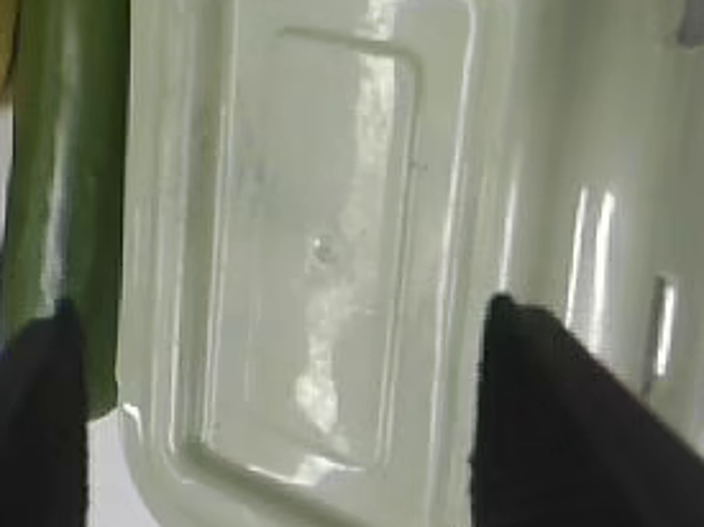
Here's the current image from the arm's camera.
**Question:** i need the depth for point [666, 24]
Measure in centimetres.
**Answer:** 17.2 cm, roughly.

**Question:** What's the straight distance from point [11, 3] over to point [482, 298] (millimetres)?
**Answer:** Estimated: 171 mm.

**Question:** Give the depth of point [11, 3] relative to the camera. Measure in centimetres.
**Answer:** 30.6 cm or so.

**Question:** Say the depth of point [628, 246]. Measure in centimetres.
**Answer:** About 18.0 cm from the camera.

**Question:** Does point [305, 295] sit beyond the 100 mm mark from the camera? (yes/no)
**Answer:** Yes

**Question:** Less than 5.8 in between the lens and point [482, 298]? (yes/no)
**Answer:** No

